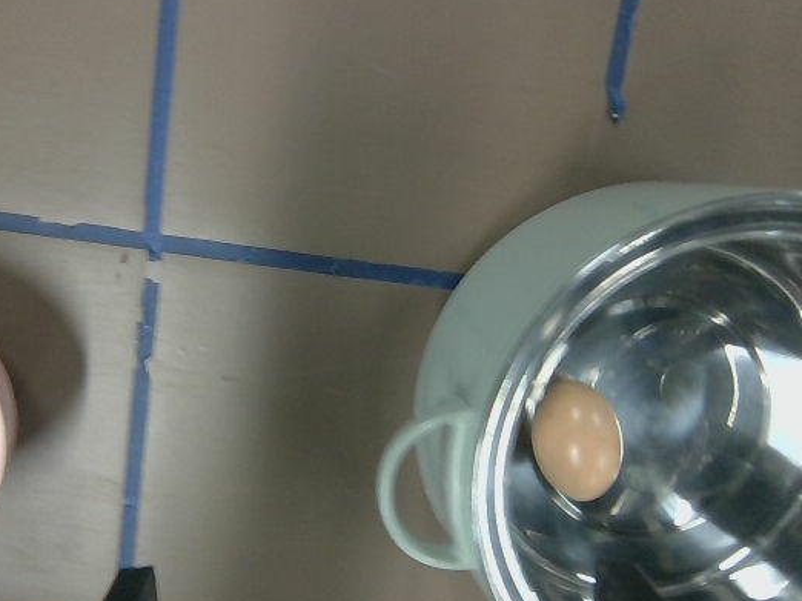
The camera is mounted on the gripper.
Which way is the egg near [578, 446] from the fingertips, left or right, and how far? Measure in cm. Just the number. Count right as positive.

11.8

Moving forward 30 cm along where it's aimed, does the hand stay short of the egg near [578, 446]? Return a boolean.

False

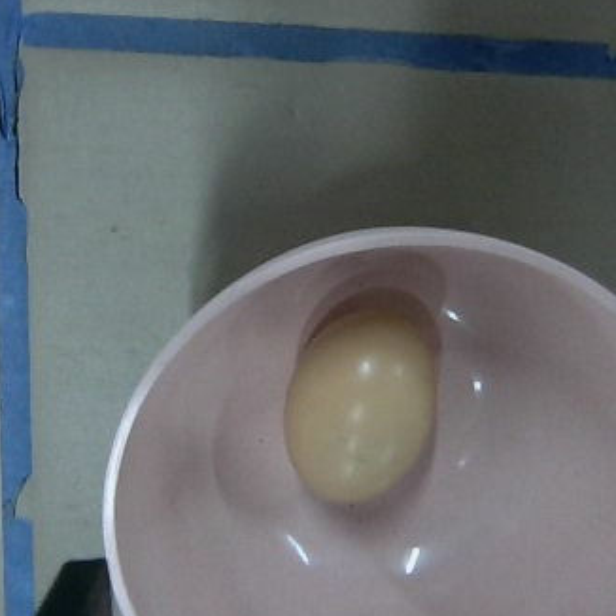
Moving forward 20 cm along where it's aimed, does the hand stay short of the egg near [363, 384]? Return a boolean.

False

